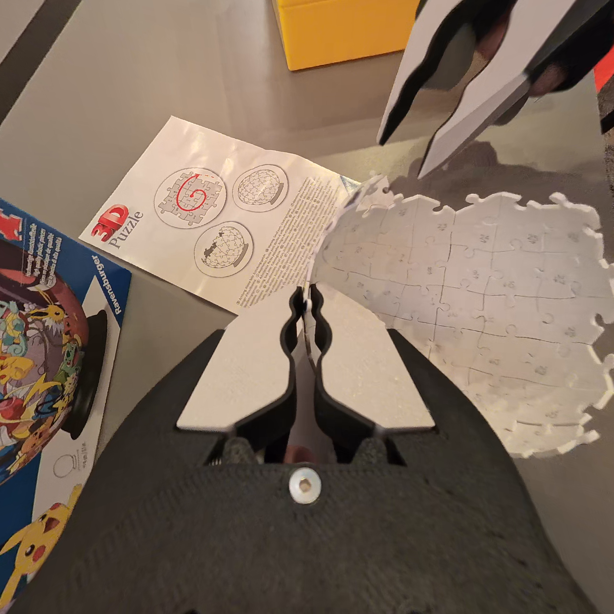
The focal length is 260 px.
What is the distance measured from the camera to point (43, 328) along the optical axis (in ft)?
0.466

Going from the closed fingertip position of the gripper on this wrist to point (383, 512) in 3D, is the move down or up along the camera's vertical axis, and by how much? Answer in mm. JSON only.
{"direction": "down", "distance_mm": 47}

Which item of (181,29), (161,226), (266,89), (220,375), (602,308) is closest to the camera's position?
(220,375)

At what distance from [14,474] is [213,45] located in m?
0.397

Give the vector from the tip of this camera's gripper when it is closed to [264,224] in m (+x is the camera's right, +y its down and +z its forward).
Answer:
(-0.036, -0.059, 0.074)

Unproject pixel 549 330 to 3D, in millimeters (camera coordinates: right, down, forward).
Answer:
(117, 11, 124)

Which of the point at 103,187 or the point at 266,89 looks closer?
the point at 103,187

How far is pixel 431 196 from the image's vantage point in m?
0.217

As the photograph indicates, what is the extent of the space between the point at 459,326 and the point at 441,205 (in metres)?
0.112

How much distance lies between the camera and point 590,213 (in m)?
0.107

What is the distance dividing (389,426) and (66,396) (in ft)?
0.624

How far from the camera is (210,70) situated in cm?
26.8

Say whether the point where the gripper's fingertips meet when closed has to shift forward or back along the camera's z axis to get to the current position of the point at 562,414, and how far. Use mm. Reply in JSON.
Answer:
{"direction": "back", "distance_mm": 34}

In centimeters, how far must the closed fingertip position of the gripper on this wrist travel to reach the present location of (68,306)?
14.6

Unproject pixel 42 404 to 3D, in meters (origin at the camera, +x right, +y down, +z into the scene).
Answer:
(-0.145, 0.053, 0.141)

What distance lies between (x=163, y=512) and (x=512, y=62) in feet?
0.721

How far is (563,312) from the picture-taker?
120mm

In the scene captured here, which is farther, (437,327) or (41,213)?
(41,213)

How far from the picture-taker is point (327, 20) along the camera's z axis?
22.5 centimetres

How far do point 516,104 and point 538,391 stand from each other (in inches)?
6.78

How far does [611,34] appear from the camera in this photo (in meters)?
0.131

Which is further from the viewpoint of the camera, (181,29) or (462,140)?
(181,29)

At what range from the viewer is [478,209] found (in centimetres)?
13.4

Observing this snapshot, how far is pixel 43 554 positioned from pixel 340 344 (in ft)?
0.676

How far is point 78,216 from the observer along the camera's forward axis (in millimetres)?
228

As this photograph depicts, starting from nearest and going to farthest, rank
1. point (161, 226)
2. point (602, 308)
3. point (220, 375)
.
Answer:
point (220, 375) < point (602, 308) < point (161, 226)

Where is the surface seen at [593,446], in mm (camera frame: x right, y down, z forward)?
(182, 89, 164)
